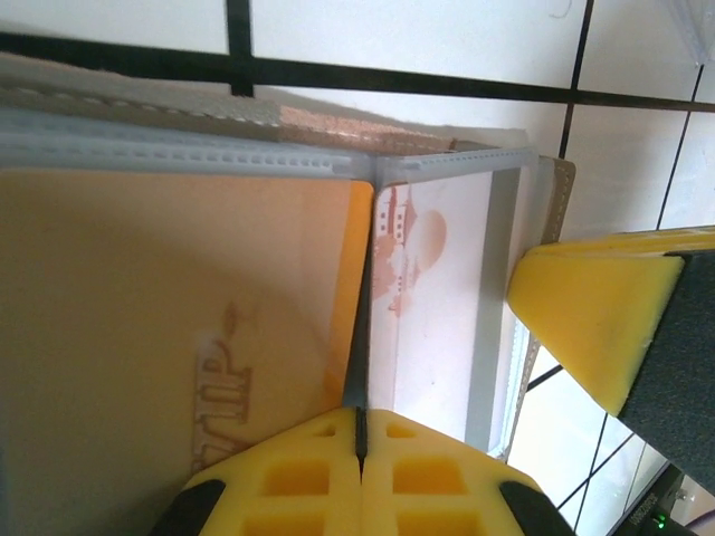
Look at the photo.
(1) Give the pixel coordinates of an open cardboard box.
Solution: Can't see any open cardboard box
